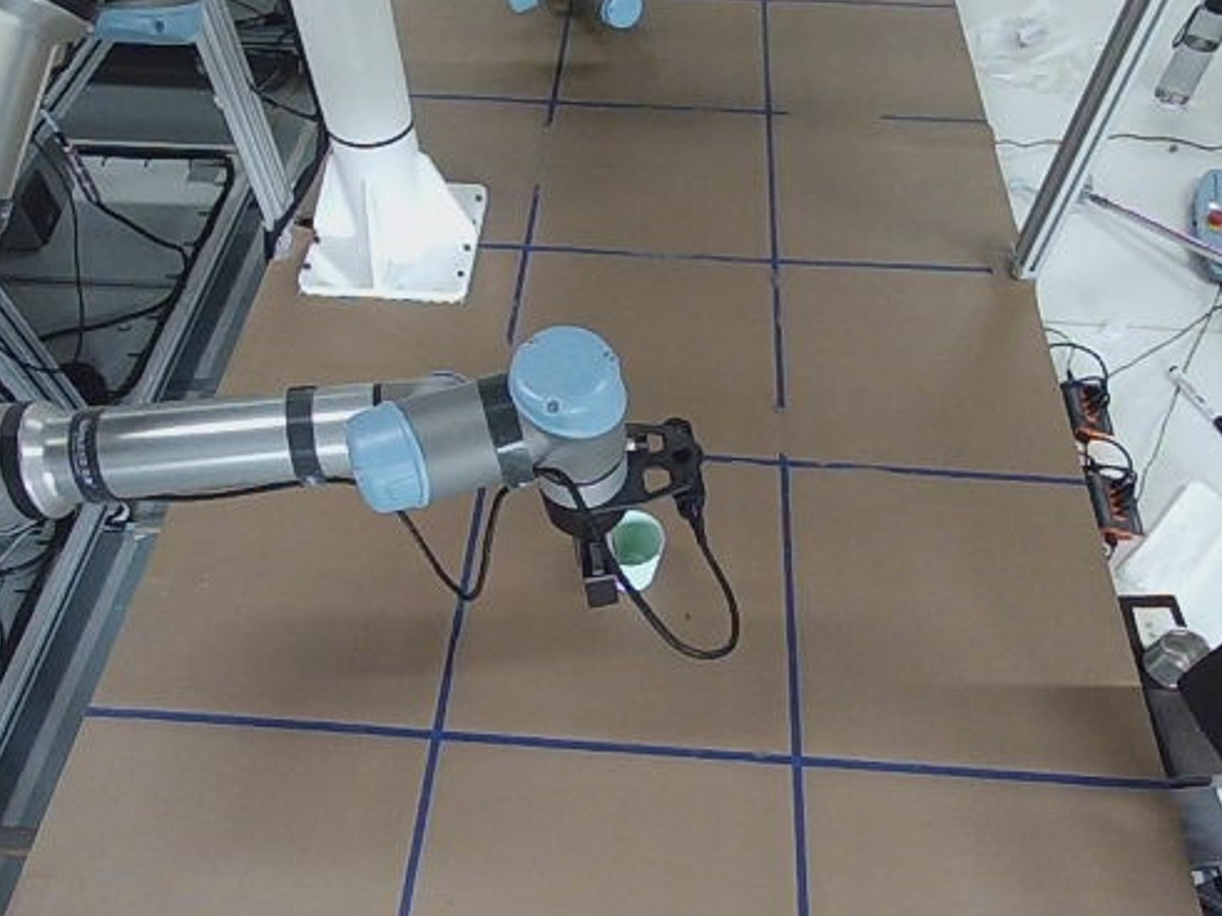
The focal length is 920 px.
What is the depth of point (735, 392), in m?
1.308
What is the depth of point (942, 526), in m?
1.184
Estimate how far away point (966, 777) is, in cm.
99.9
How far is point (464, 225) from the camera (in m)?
1.464
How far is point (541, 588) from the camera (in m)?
1.126
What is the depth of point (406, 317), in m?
1.394
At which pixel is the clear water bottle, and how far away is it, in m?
(1200, 36), 1.819 m
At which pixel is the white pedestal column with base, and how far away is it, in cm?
(391, 225), 138.3 cm
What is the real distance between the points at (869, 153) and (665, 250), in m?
0.450
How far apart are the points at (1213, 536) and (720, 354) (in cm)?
72.9
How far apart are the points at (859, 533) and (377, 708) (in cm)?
62.8
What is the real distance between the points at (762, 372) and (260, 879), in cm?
90.0
